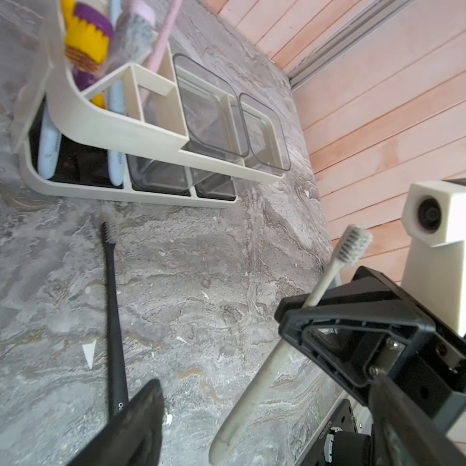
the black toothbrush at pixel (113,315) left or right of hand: Left.
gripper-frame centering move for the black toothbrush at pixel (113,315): 0.131 m to the left, then 0.068 m down.
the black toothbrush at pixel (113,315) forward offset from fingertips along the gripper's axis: 0.109 m.
